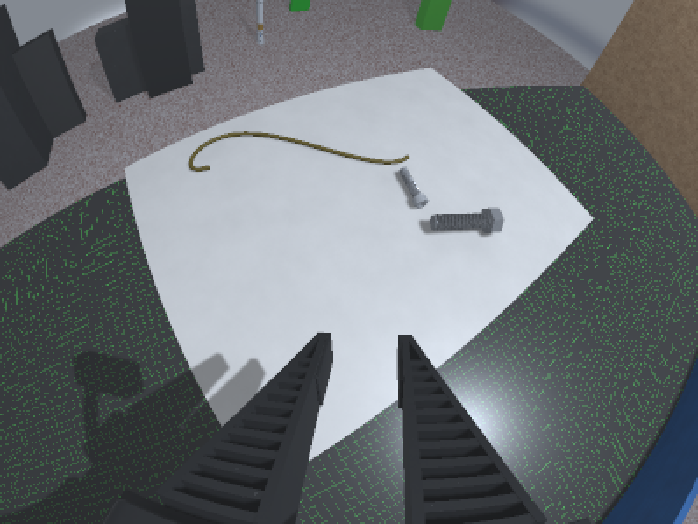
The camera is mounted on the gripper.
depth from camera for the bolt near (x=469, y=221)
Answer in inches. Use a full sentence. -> The estimated depth of the bolt near (x=469, y=221) from the camera is 14.6 inches.
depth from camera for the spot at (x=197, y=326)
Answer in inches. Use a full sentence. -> The estimated depth of the spot at (x=197, y=326) from the camera is 11.9 inches.
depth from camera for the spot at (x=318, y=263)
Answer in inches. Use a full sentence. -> The estimated depth of the spot at (x=318, y=263) from the camera is 13.7 inches.
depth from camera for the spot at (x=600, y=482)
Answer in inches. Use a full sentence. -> The estimated depth of the spot at (x=600, y=482) from the camera is 9.7 inches.
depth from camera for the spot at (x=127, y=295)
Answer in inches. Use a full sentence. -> The estimated depth of the spot at (x=127, y=295) from the camera is 12.1 inches.
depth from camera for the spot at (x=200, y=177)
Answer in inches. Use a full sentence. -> The estimated depth of the spot at (x=200, y=177) from the camera is 15.3 inches.
